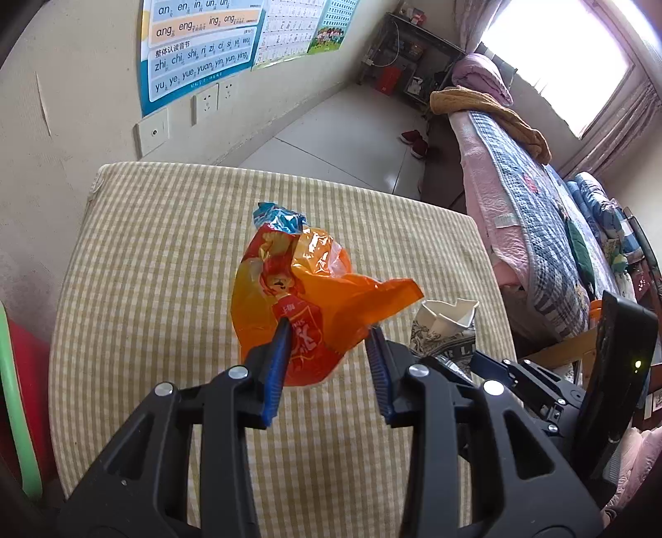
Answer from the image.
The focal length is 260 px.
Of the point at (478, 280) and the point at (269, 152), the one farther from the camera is the point at (269, 152).
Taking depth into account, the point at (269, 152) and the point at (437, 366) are 104 centimetres apart.
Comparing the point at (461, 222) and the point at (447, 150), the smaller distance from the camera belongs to the point at (461, 222).
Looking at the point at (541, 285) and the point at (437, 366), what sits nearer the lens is the point at (437, 366).
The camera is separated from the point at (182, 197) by 23 centimetres.
